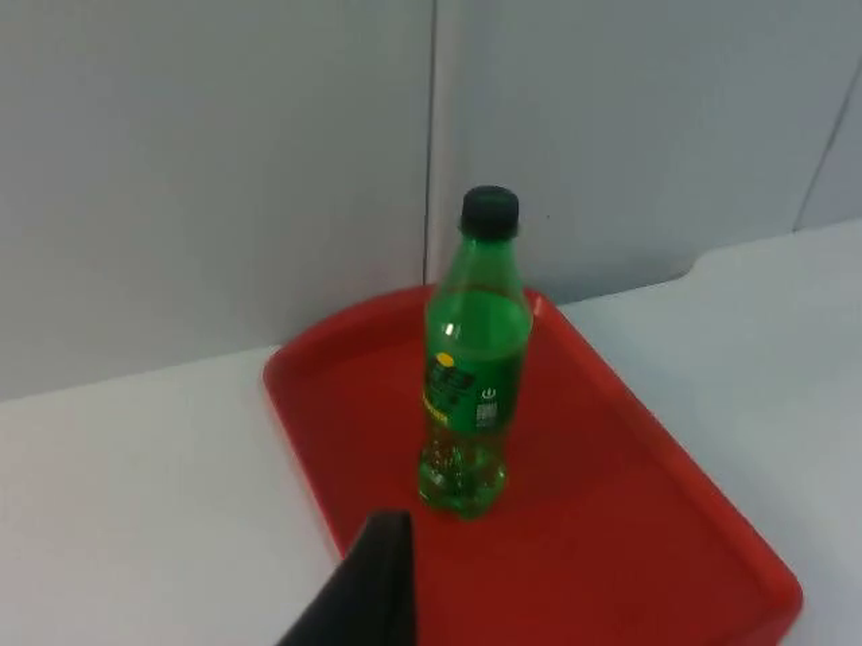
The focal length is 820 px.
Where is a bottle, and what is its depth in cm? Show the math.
Pixel: (477, 312)
Edge pixels: (425, 349), (524, 353)
Span in pixels = sqrt((524 - 425)^2 + (353 - 349)^2) = 99 px
Actual span ≈ 5.6 cm
Depth = focal length * actual span / span in pixels = 820 * 5.6 / 99 = 46.4 cm
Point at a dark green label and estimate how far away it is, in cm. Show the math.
Pixel: (472, 396)
Edge pixels: (425, 389), (516, 393)
Span in pixels = sqrt((516 - 425)^2 + (393 - 389)^2) = 91 px
Actual span ≈ 5.4 cm
Depth = focal length * actual span / span in pixels = 820 * 5.4 / 91 = 48.7 cm
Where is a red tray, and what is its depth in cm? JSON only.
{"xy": [609, 545], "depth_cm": 55.2}
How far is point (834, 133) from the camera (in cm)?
75.9
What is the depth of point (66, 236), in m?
0.545
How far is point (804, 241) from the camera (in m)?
0.833
